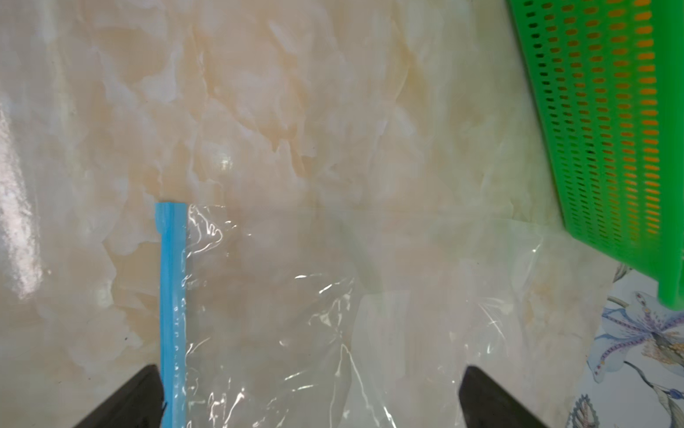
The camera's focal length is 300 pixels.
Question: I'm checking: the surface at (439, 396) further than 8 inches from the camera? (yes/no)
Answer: Yes.

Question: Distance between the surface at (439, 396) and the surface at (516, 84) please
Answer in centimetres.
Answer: 29 centimetres.

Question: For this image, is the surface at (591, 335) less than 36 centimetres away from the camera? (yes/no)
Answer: No.

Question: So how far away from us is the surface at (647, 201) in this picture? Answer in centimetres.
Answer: 24 centimetres.

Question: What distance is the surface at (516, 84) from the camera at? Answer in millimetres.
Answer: 259 millimetres.

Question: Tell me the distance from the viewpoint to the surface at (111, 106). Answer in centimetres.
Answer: 12 centimetres.

